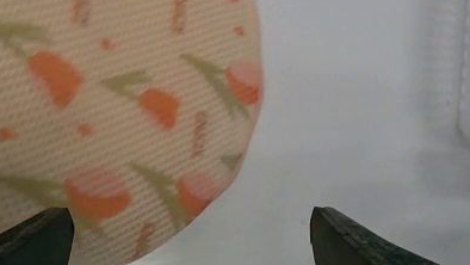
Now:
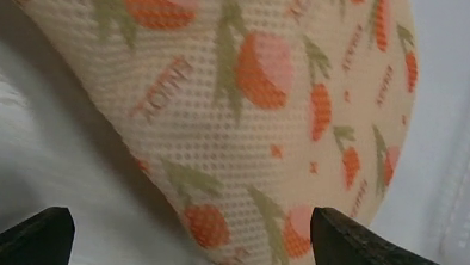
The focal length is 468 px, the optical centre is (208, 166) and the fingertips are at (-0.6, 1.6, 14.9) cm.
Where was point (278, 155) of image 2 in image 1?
[10, 137]
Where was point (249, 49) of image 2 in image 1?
out of view
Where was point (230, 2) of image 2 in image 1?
out of view
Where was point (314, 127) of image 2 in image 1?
[55, 94]
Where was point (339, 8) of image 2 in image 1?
out of view
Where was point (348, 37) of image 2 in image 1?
out of view
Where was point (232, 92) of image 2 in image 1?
out of view
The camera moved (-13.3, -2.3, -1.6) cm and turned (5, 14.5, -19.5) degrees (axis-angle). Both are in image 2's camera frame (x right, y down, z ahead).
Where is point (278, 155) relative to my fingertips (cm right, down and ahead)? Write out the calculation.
Same point in image 1: (10, 137)
Lens distortion: small
With the camera's turn undone = (10, 137) rotated by (-5, -14.5, 19.5) degrees = (-127, 80)
Disparity in x = -127 − 278 = -405 px
Pixels from centre = -127 − 208 = -335 px
Depth = (focal length × move right − pixels from centre × move ahead) / disparity = (468 × (-13.3) − (-335) × (-1.6)) / (-405) = (-6224.4 − 536) / (-405) = -6760.4 / (-405) = 16.7 cm
Right of the camera = (x − centre x) × depth / focal length = (278 − 208) × 16.7 / 468 = 2.5 cm
Down from the camera = (y − centre y) × depth / focal length = (155 − 166) × 16.7 / 468 = -0.4 cm
From the fingertips = (right, down, depth) − fingertips = (2.5, -0.4, 16.7) − (-0.6, 1.6, 14.9) = (3.1, -2.0, 1.8) cm
Is that point where the fingertips would close? no
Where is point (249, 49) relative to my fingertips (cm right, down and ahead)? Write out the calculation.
Same point in image 1: out of view, so can't triangulate
Estimated depth ≈ 14.8 cm
Right of the camera = (x − centre x) × depth / focal length = (249 − 208) × 14.8 / 468 = 1.3 cm
Down from the camera = (y − centre y) × depth / focal length = (49 − 166) × 14.8 / 468 = -3.7 cm
From the fingertips = (right, down, depth) − fingertips = (1.3, -3.7, 14.8) − (-0.6, 1.6, 14.9) = (1.9, -5.3, -0.1) cm
Is that point where the fingertips would close? no
